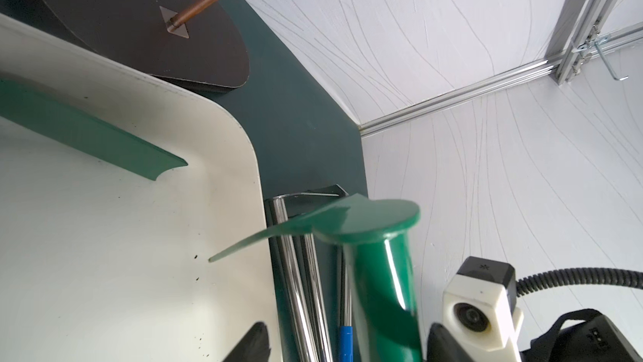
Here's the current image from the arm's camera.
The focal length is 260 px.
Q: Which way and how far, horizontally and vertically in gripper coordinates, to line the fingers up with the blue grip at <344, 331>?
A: 4 mm left, 330 mm down
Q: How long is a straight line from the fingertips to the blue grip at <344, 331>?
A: 410 mm
